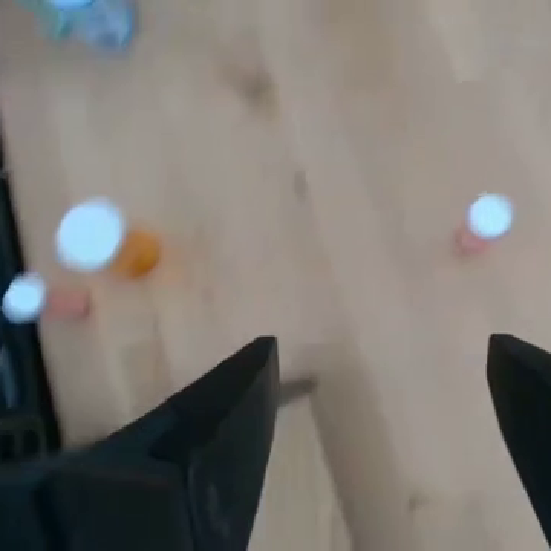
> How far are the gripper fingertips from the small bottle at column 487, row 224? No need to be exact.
Looks like 22 cm.
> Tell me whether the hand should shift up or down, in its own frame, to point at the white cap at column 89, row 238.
Move down.
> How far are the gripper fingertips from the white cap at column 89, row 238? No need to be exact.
Looks like 29 cm.
